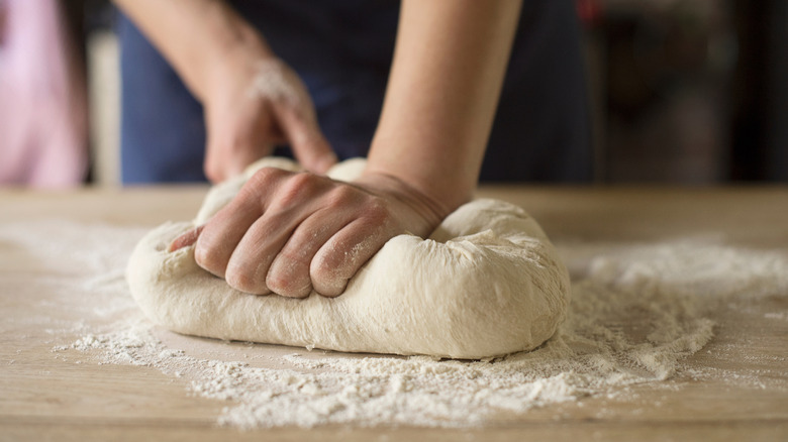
**Question:** What is the real-world size of the bread dough at <384, 298> at its longest? (Unit: inches)
**Answer:** Somewhere around 10.6 in.

**Question:** I'd like the distance from the camera to the bread dough at <384, 298>. (Unit: inches)
**Answer:** Estimated at 22.0 in.

